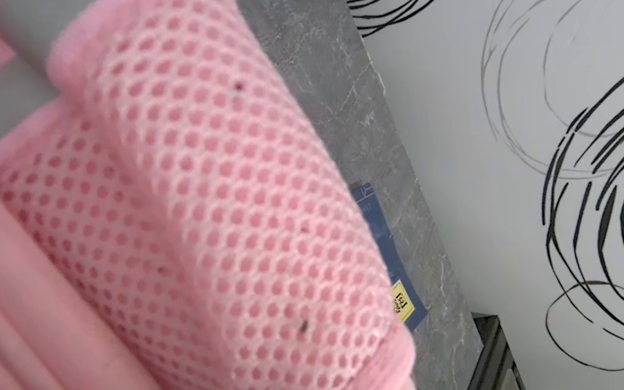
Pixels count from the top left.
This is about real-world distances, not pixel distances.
Distance between the point at (204,26) and the point at (332,326) please
5.4cm.

Between the point at (612,20) and the point at (204,26), which is further from where the shot was taken?
The point at (612,20).

Which of the point at (332,326) and the point at (536,285) is at the greater distance from the camera?
The point at (536,285).

Give me the range from the camera to the point at (68,113).
8.6cm.

Range to the point at (321,56)?
44.0cm.

Is the point at (222,65) nearer than 4cm to the camera or not? (yes/no)
No.

The point at (68,113) to the point at (612,20), how far?
49.5cm.

